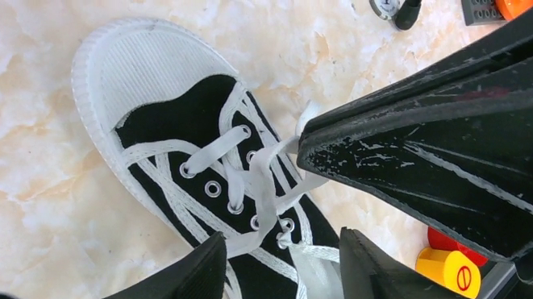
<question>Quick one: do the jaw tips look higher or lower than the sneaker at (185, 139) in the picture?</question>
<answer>In the picture, the jaw tips appear lower than the sneaker at (185, 139).</answer>
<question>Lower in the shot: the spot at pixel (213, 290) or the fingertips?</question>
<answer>In the shot, the spot at pixel (213, 290) appears lower than the fingertips.</answer>
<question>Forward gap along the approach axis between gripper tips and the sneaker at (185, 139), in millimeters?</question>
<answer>Roughly 57 mm ahead of the tips.</answer>
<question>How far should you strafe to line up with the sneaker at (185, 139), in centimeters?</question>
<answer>Close to 5.3 cm to the left.</answer>
